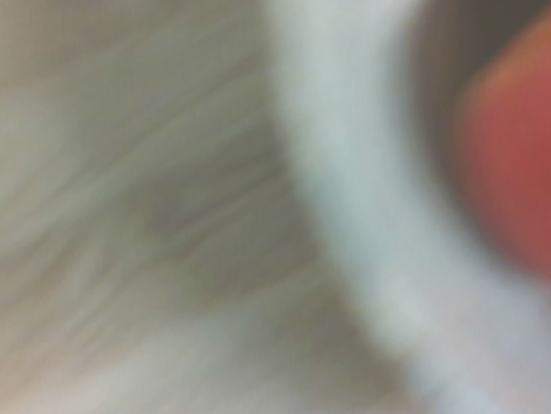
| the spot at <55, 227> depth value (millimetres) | 362 |
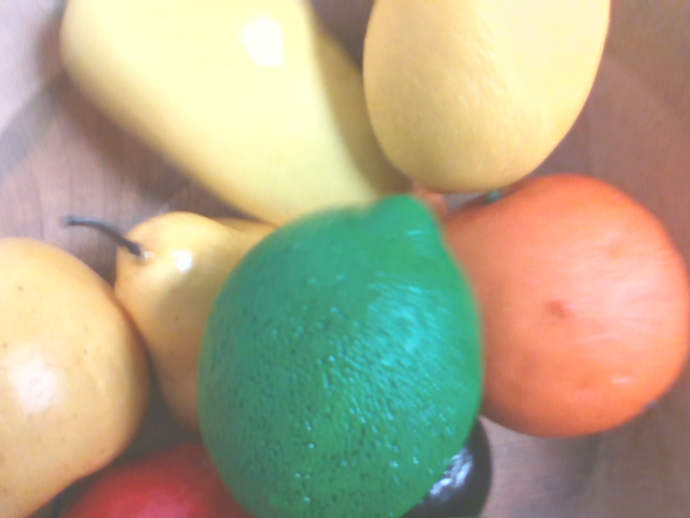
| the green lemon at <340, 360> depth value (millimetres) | 126 |
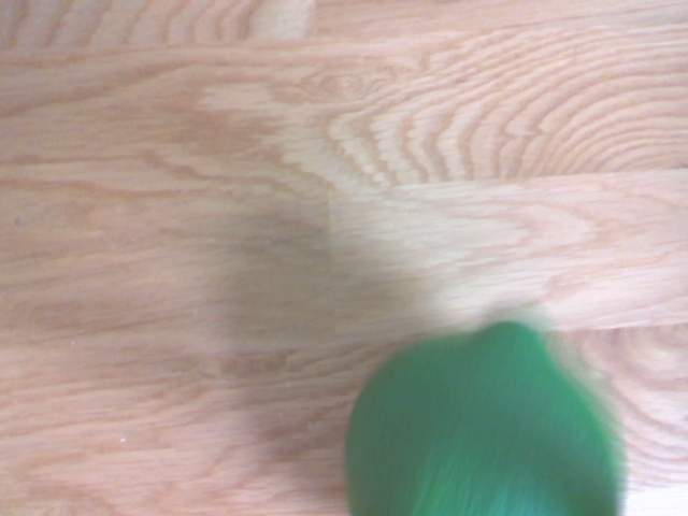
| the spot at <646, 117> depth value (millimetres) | 244 |
